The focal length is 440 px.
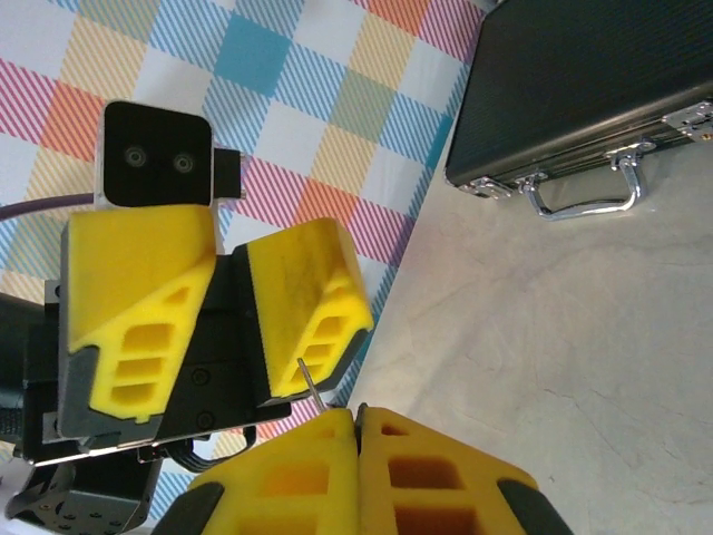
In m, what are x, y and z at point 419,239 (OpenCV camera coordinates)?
(0.097, -0.043, 0.624)

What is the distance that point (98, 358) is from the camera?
97mm

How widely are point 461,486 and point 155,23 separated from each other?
689mm

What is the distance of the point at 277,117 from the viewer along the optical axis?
64.6 centimetres

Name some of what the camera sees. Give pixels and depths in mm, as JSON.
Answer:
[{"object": "handle", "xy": [585, 201], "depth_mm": 362}, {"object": "key", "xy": [311, 385], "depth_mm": 140}]

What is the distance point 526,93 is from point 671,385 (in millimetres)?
251

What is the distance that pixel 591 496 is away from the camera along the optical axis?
0.28 metres

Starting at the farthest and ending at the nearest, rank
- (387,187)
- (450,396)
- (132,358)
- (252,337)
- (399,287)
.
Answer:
(387,187) > (399,287) > (450,396) > (252,337) > (132,358)

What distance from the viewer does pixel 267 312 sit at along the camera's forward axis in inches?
5.84

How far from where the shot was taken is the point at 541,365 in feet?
1.16

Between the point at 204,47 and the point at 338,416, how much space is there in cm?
64.8

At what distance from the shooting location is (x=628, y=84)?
27.4cm

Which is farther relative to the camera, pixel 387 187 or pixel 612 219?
pixel 387 187

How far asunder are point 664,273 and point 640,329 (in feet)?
0.13

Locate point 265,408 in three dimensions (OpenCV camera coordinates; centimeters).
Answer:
(-3.2, 5.2, 16.4)

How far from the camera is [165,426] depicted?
147 mm

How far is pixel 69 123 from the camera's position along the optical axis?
576mm

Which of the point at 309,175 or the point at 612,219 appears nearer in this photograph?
the point at 612,219
